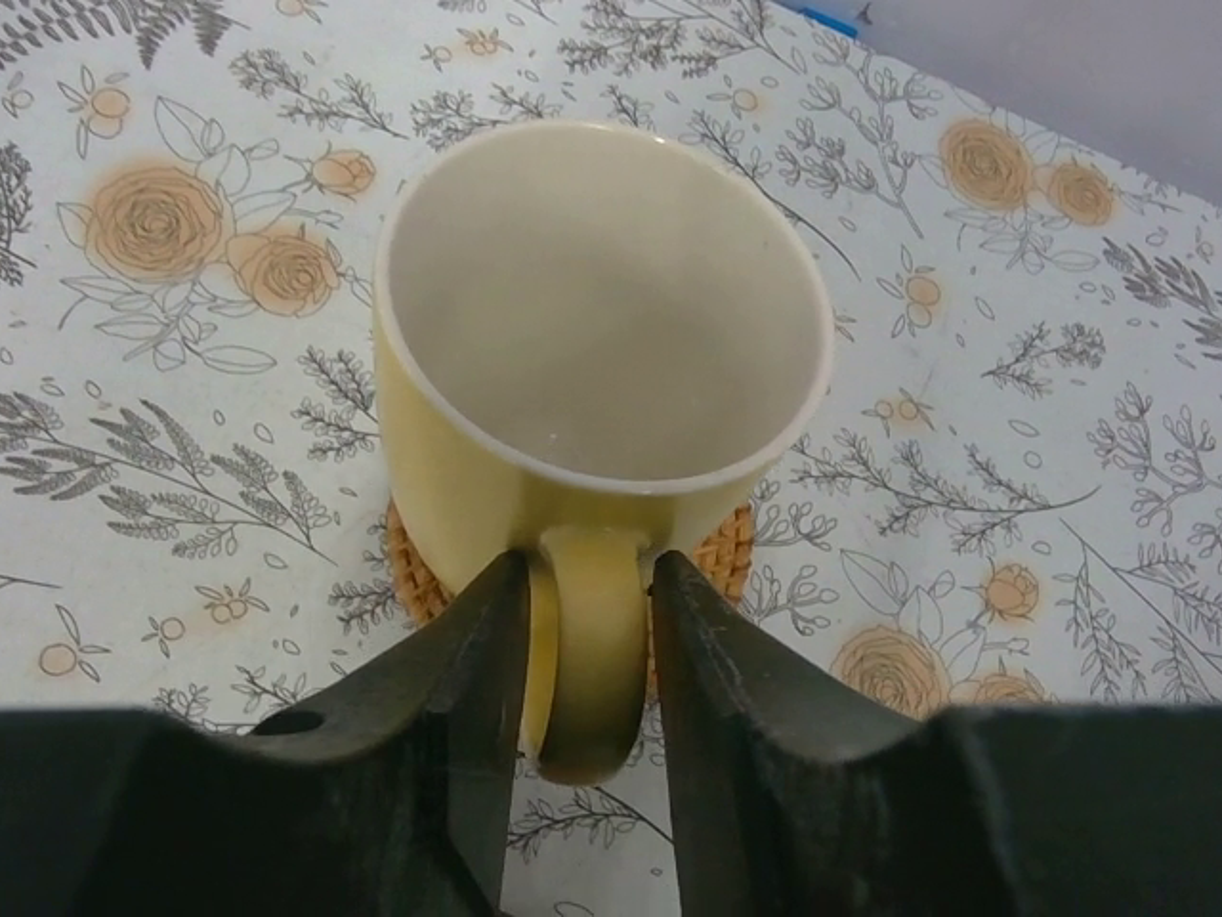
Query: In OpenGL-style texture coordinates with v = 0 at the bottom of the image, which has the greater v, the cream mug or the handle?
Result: the cream mug
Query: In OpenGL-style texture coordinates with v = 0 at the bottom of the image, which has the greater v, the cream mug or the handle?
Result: the cream mug
